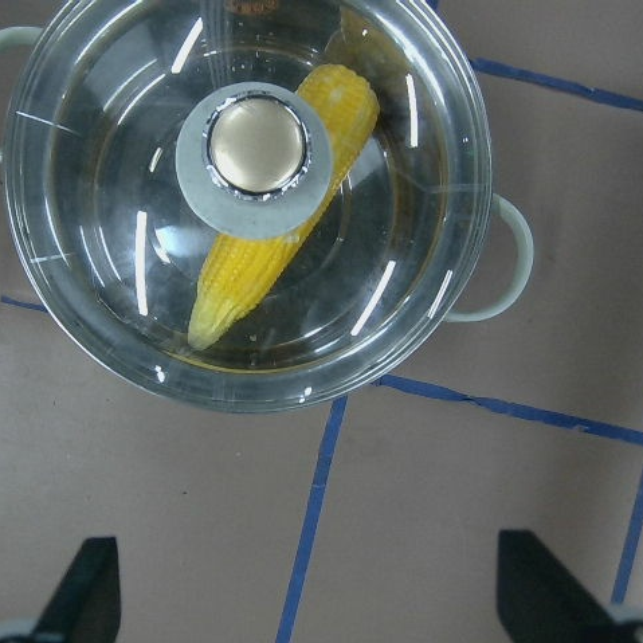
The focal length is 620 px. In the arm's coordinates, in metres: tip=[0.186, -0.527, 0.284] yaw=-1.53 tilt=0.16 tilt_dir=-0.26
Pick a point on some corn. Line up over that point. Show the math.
Corn: pixel (242, 269)
Where the gripper would land: (257, 422)
Offset right in the image ≈ -0.011 m
Offset up in the image ≈ 0.096 m
Image right, in the arm's axes = (cos(yaw), sin(yaw)) = (cos(-1.53), sin(-1.53)) = (0.041, -0.999)
Image up, in the arm's axes = (-sin(yaw), cos(yaw)) = (0.999, 0.041)
Move = offset right × image right + offset up × image up = -0.011 × (0.041, -0.999) + 0.096 × (0.999, 0.041) = (0.095, 0.015) m
New position = tip + move = (0.186, -0.527) + (0.095, 0.015) = (0.281, -0.512) m
Distance to move = √(0.095² + 0.015²) = 0.096 m
Lined up before moving (within 0.02 m)? 0.096 ≥ 0.02, so no
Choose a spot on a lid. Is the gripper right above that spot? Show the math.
Lid: pixel (226, 153)
Where the gripper would land: (257, 422)
Offset right in the image ≈ -0.018 m
Offset up in the image ≈ 0.129 m
Image right, in the arm's axes = (cos(yaw), sin(yaw)) = (cos(-1.53), sin(-1.53)) = (0.041, -0.999)
Image up, in the arm's axes = (-sin(yaw), cos(yaw)) = (0.999, 0.041)
Move = offset right × image right + offset up × image up = -0.018 × (0.041, -0.999) + 0.129 × (0.999, 0.041) = (0.128, 0.023) m
New position = tip + move = (0.186, -0.527) + (0.128, 0.023) = (0.314, -0.504) m
Distance to move = √(0.128² + 0.023²) = 0.130 m
Lined up (within 0.02 m)? 0.130 ≥ 0.02, so no
